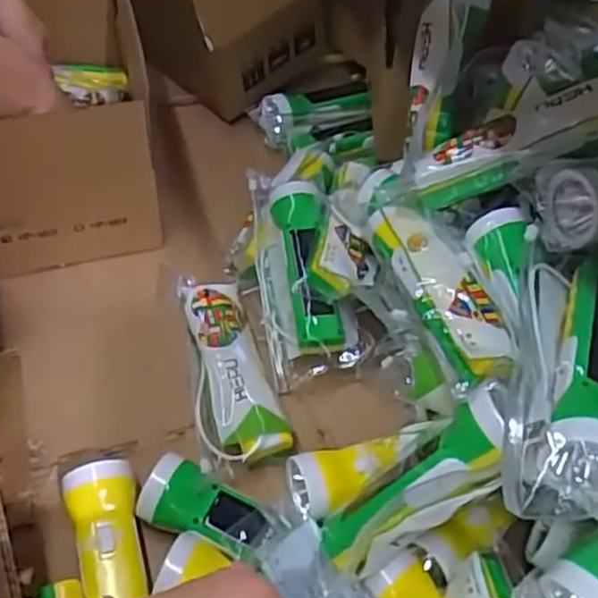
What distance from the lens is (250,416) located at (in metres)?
0.563

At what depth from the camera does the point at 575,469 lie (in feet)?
1.228

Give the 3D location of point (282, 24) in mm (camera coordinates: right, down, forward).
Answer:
(-19, -306, 768)

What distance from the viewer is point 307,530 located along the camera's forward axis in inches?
19.88

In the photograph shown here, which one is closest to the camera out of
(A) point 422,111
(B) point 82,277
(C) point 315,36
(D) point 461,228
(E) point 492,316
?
(E) point 492,316

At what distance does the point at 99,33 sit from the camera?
755 millimetres

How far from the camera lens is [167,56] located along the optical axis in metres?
0.856

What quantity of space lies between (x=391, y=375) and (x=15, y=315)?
399 mm

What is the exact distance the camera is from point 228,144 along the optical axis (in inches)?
32.37

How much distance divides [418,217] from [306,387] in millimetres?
187

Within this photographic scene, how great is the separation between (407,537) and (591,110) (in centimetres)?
31.4

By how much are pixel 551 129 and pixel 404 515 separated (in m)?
0.274

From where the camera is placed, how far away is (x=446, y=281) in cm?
49.1

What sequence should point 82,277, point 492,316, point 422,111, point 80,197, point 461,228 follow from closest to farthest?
point 492,316
point 461,228
point 422,111
point 80,197
point 82,277

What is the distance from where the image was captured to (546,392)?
395 millimetres

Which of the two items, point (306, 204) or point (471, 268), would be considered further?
point (306, 204)

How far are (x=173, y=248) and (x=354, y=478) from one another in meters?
0.317

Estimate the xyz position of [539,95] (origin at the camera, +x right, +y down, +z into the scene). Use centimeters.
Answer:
(17.1, -14.5, 49.1)

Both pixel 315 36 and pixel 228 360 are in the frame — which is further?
pixel 315 36

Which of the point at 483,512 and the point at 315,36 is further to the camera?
the point at 315,36

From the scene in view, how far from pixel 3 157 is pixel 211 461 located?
1.005 feet

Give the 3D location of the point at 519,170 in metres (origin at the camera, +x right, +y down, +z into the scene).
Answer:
(0.154, -0.090, 0.485)

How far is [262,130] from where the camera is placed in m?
0.820
